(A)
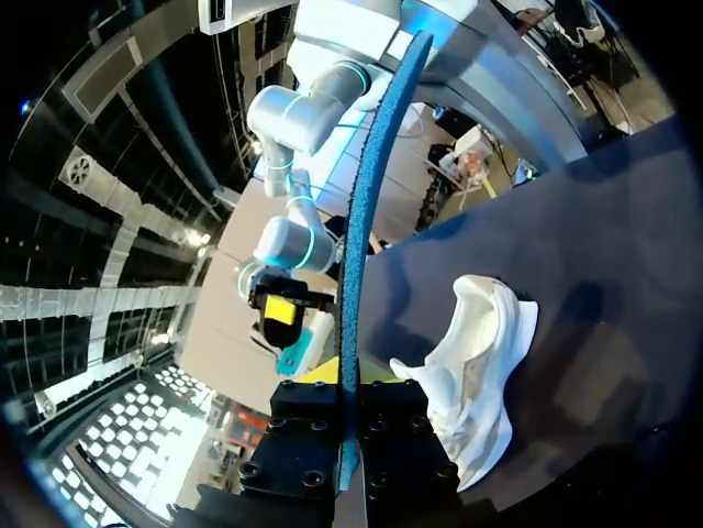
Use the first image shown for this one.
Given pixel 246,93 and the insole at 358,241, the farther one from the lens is pixel 246,93.
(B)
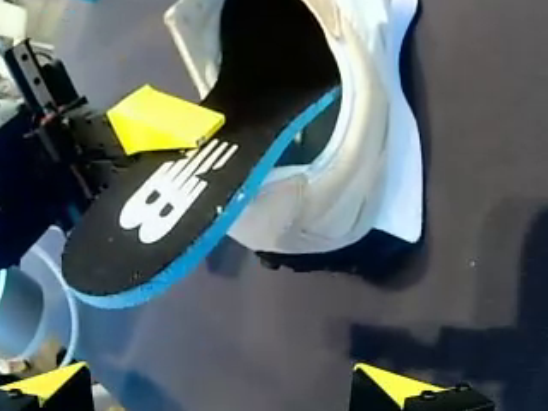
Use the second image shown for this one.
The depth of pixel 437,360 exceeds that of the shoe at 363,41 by 0.03 meters.
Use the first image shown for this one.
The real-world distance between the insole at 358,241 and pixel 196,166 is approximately 5.98 meters.
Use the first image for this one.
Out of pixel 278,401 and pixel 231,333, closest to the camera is pixel 278,401.
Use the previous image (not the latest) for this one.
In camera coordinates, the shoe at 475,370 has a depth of 0.18 meters.
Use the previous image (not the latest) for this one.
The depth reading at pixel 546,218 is 0.27 meters.
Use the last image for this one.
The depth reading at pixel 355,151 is 0.14 meters.
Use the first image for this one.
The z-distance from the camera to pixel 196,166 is 4.21 meters.
